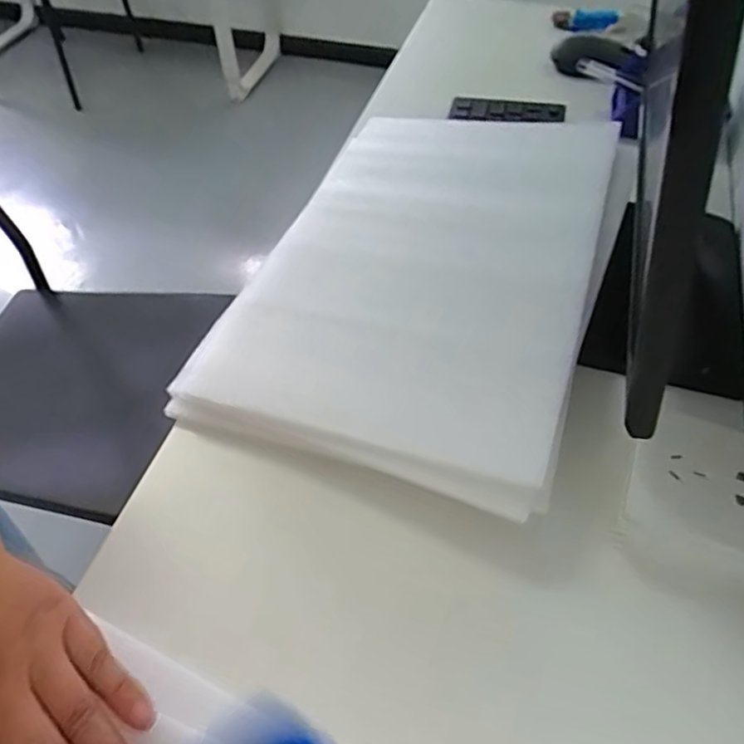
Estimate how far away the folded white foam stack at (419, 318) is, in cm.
49.1
